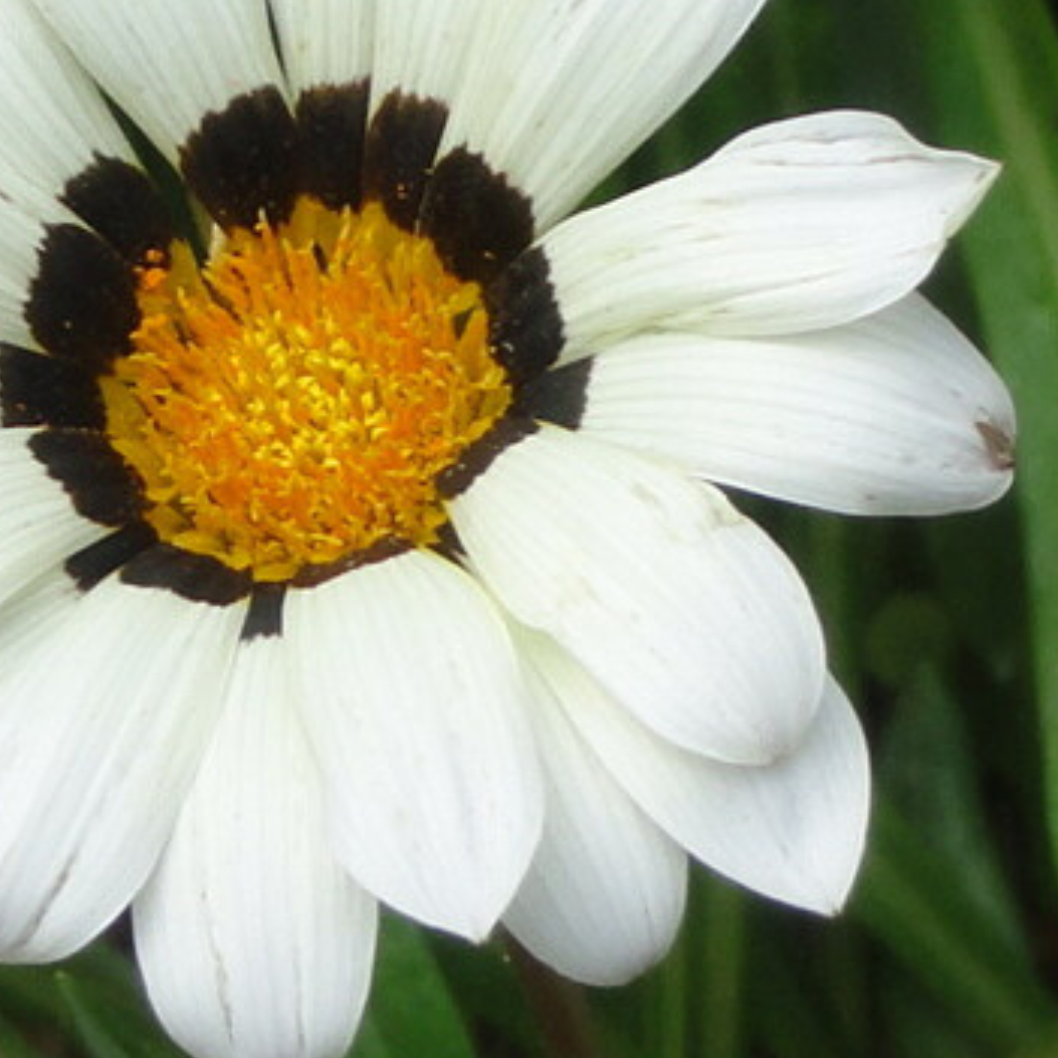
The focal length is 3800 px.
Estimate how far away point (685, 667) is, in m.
0.163
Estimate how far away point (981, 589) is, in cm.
23.2
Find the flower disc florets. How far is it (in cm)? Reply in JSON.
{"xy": [302, 390], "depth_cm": 19.8}
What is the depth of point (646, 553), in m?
0.167
